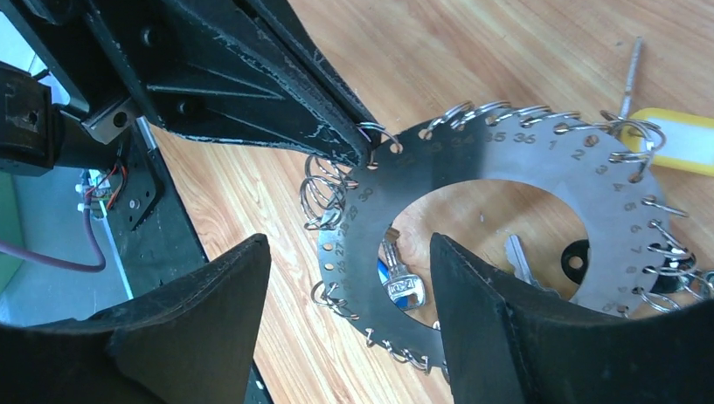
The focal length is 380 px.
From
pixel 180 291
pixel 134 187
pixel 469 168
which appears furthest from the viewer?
pixel 134 187

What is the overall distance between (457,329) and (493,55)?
15.9 centimetres

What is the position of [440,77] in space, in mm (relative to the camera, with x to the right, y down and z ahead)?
(49, -74, 222)

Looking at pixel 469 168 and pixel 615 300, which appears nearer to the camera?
pixel 469 168

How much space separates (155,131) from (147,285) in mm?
159

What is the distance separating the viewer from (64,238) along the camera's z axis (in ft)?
1.603

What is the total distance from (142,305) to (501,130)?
0.116 meters

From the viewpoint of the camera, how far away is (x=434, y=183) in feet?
0.463

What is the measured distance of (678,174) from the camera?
6.41 inches

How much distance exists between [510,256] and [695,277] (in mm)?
72

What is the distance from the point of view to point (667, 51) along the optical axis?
0.166 meters

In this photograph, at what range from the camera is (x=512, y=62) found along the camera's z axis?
201 millimetres

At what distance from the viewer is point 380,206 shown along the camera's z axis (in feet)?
0.486

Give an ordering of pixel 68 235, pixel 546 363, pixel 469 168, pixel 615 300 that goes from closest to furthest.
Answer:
pixel 546 363
pixel 469 168
pixel 615 300
pixel 68 235

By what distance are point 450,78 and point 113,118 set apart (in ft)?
0.564

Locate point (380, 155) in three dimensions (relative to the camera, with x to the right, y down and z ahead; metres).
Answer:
(0.009, -0.017, 0.136)

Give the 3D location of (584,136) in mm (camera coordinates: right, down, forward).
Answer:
(75, -22, 124)

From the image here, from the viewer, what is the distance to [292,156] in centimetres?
28.2

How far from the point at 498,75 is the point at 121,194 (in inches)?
15.48

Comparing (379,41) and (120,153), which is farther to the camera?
(120,153)

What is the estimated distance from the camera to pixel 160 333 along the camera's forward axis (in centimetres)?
6.6

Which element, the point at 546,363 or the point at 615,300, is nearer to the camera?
the point at 546,363

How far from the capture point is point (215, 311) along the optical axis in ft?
0.300
